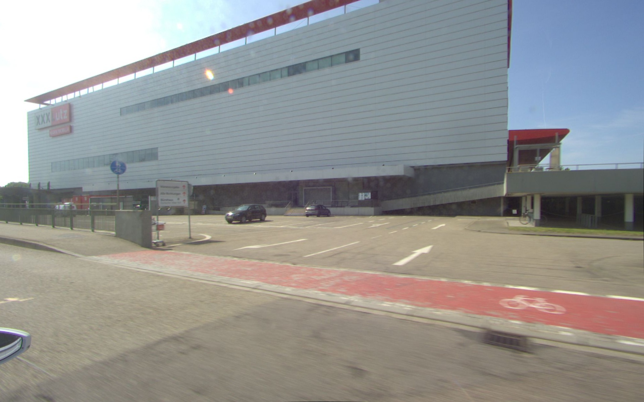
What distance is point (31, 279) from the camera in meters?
6.62

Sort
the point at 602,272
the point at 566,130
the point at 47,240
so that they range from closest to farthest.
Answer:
the point at 602,272
the point at 47,240
the point at 566,130

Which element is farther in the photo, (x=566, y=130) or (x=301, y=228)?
(x=566, y=130)

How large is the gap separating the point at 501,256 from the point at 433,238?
5256mm

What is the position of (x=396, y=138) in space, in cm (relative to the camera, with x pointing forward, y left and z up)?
(4336, -971, 866)

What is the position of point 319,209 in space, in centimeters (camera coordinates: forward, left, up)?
(3897, 32, -30)

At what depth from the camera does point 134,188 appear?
71911 mm

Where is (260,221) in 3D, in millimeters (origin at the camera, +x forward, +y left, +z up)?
(30601, 5773, -1285)

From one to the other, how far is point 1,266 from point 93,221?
7.72m

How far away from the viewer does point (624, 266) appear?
848 centimetres

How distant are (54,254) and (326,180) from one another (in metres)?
40.6

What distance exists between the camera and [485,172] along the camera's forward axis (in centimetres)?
3901

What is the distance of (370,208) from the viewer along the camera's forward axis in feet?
132

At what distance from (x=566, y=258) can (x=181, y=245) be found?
12850 millimetres

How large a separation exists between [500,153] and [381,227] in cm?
2364

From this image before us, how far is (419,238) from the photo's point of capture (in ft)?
51.4

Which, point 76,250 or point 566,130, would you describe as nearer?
point 76,250

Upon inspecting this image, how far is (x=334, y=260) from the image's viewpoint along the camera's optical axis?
949cm

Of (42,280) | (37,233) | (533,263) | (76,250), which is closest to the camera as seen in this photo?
(42,280)

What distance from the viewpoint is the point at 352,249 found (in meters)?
11.7

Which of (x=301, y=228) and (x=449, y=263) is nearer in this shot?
(x=449, y=263)

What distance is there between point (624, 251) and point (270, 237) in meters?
13.8

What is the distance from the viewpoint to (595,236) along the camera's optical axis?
16.4 meters
